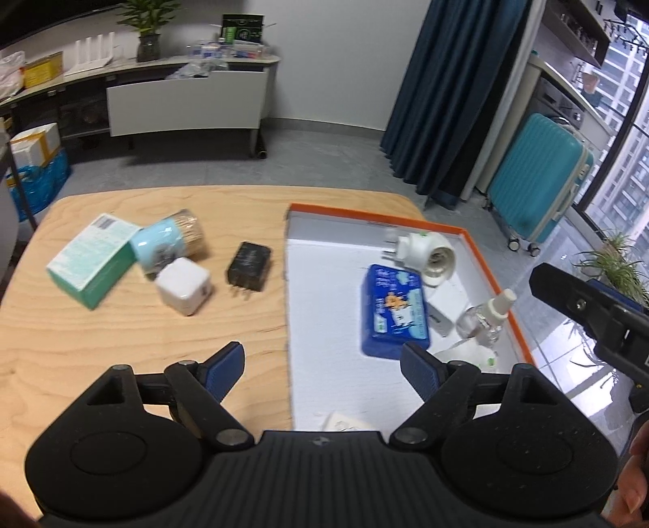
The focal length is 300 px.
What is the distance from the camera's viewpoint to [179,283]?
0.247 metres

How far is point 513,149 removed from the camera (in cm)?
121.1

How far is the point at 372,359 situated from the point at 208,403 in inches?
8.35

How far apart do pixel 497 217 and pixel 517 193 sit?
10.82 inches

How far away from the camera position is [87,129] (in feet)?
2.944

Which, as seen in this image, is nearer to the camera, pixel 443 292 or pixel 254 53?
pixel 443 292

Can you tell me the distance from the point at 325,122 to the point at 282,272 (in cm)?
152.9

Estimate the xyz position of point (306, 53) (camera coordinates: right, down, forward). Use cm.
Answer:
(-8.3, -113.9, 122.5)

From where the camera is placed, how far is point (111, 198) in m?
0.345

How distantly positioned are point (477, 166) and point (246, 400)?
4.787ft

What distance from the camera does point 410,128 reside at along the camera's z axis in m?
1.261

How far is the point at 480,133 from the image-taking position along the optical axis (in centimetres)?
104.5

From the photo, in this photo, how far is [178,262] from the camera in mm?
261

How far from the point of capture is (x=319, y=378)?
0.246m

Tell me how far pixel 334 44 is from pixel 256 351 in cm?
157.5

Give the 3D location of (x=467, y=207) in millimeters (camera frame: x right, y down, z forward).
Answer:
(743, -370, 1415)

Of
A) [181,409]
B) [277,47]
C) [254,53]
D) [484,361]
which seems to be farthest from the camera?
[277,47]

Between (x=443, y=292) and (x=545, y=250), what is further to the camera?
(x=545, y=250)

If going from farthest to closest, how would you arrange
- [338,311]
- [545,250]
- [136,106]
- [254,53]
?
[545,250] → [254,53] → [136,106] → [338,311]

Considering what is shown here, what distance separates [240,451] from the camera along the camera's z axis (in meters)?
0.058

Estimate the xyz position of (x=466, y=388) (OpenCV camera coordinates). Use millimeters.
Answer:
(44, 33, 82)

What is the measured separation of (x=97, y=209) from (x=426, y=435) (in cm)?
44.8

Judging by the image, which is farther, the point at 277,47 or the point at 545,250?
the point at 545,250
